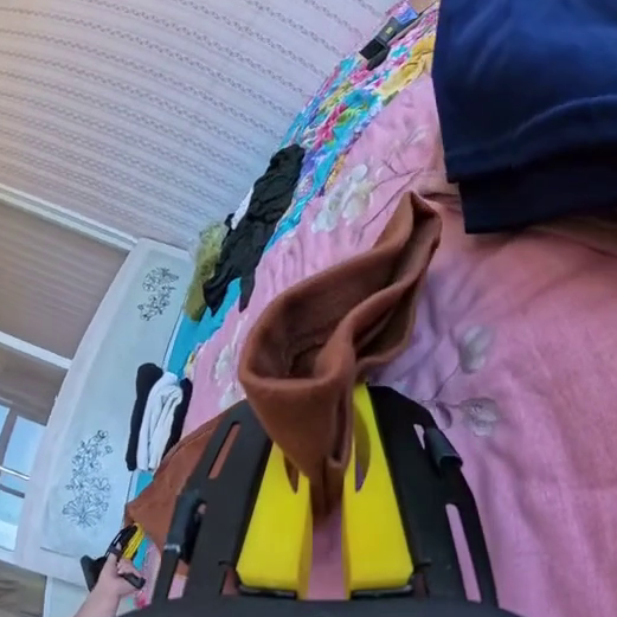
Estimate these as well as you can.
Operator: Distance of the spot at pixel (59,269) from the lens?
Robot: About 199.7 cm.
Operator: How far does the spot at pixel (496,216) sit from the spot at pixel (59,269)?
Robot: About 261.2 cm.
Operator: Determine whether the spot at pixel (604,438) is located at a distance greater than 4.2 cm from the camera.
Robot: Yes.
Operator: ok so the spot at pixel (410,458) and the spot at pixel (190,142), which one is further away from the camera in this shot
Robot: The spot at pixel (190,142).
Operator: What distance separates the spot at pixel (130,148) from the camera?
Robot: About 156.6 cm.
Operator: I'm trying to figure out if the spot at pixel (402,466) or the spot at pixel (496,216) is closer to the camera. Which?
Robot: The spot at pixel (402,466).
